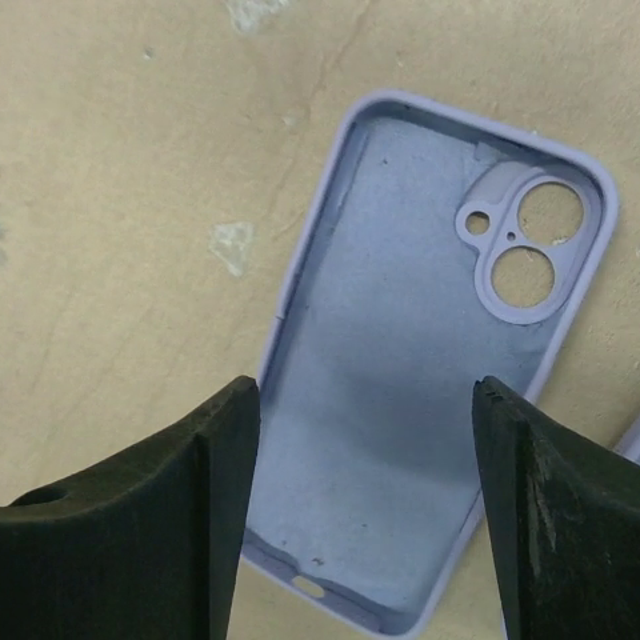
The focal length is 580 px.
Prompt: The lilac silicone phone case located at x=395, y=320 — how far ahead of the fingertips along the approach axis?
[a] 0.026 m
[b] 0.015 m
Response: [a] 0.026 m

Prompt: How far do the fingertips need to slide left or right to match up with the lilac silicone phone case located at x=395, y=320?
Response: 0.008 m to the right

